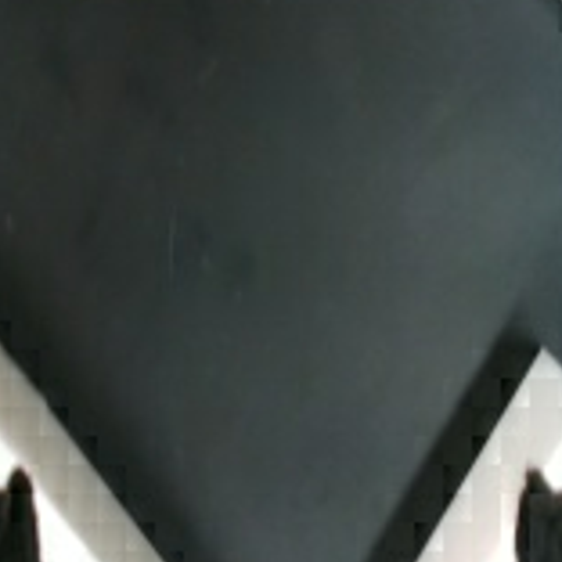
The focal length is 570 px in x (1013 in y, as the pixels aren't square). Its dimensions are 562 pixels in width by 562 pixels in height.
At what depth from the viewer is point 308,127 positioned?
22.3cm

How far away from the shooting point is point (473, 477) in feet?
0.84

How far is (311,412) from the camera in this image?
24.5 centimetres

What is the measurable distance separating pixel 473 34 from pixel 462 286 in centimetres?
5.9

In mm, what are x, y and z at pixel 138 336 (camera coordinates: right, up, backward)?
(-57, -13, -226)

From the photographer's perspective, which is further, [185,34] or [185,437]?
[185,437]

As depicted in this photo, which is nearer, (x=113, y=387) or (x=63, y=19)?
(x=63, y=19)

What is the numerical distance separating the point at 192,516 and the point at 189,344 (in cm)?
4.4

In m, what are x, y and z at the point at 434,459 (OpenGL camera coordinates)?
(0.067, -0.044, -0.259)

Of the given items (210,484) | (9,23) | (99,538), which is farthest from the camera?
(210,484)

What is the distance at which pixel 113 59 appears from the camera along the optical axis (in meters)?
0.21

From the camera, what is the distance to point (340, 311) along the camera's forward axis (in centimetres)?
23.9

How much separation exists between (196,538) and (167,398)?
0.127 ft

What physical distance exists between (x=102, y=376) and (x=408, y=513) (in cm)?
13.8

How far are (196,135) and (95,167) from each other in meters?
0.04

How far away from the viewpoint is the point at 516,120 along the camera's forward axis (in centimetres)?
23.8

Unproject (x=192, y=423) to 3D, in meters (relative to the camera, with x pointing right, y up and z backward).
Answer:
(-0.037, -0.033, -0.236)

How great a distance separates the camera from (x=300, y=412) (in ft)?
0.80

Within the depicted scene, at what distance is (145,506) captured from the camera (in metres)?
0.24

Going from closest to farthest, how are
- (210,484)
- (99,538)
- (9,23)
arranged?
(9,23), (99,538), (210,484)

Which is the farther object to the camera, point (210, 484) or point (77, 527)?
point (210, 484)

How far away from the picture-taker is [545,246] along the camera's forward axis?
0.25 m
